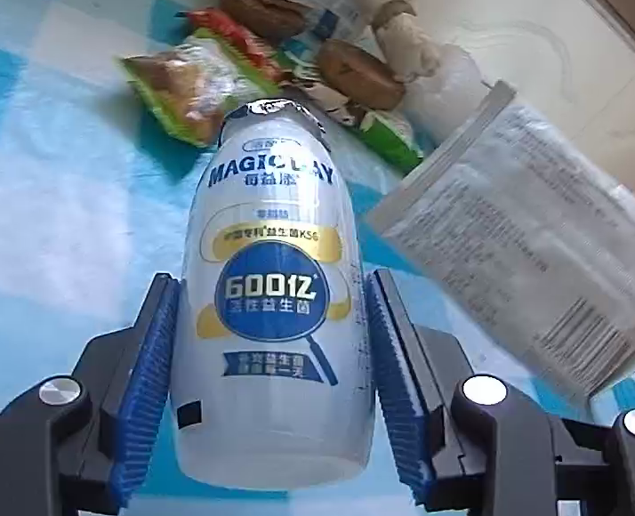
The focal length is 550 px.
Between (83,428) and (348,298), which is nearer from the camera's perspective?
(83,428)

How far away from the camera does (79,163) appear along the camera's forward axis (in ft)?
0.623

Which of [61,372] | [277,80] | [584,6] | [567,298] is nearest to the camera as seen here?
[61,372]

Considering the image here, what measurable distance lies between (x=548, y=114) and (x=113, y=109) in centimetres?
66.5

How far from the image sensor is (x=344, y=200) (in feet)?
0.427

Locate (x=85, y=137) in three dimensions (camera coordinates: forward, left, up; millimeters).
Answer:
(199, 92, 46)

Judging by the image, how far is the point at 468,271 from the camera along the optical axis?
0.785ft

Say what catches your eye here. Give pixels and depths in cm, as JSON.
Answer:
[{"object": "white plastic probiotic drink bottle", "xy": [272, 281], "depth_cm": 10.4}]

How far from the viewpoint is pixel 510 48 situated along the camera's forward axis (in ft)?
1.974

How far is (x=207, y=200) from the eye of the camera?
0.121m

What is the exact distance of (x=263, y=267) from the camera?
105 millimetres

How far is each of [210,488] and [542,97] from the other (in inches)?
27.23

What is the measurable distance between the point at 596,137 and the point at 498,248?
688 millimetres

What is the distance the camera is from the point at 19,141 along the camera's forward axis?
0.177 metres

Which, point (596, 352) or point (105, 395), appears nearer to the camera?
point (105, 395)

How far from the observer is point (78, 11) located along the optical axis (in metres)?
0.240

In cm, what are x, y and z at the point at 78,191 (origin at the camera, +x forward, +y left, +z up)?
(18.2, 8.6, 2.2)

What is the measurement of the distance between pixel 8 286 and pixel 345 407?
0.110m
